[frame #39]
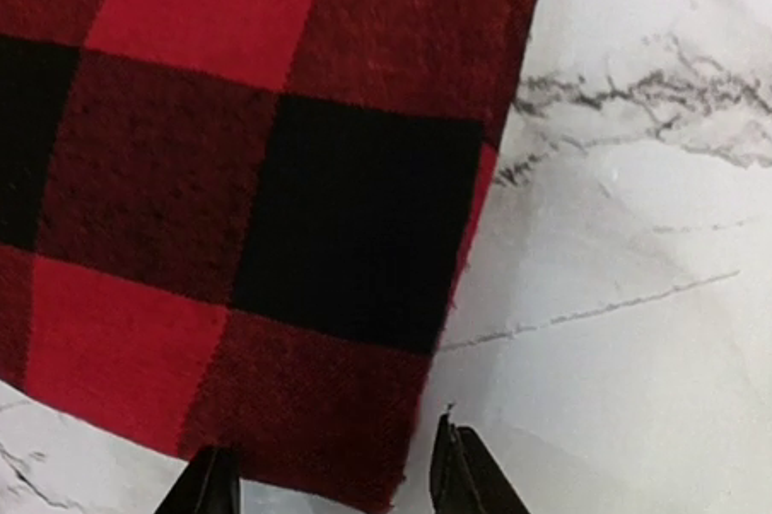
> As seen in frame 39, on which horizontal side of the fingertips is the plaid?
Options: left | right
left
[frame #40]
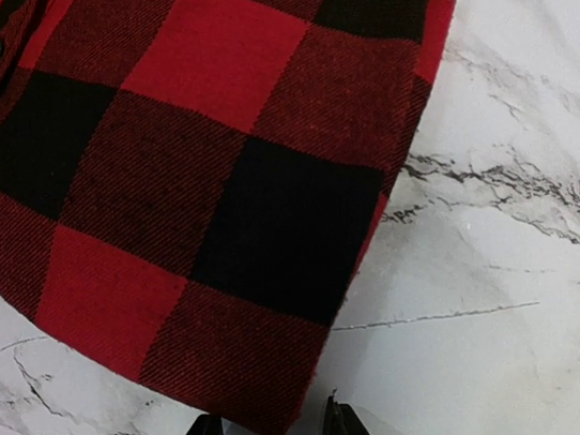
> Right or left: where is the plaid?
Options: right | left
left
